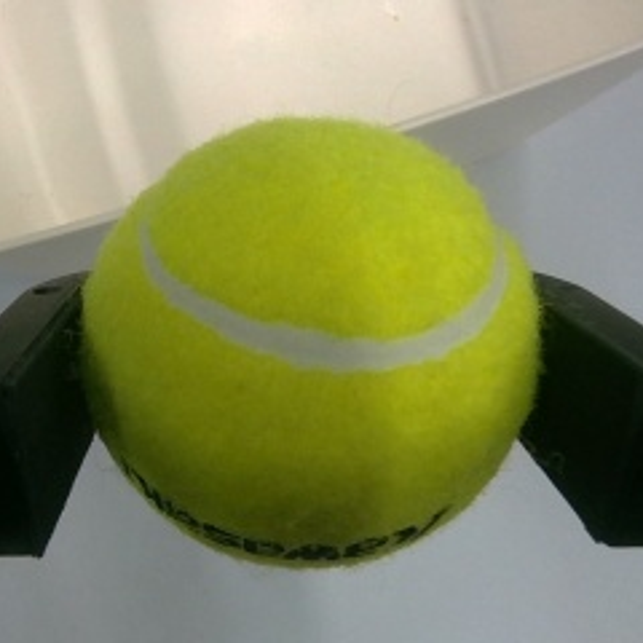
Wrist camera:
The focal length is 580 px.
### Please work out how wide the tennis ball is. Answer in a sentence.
The true width of the tennis ball is 6 centimetres.

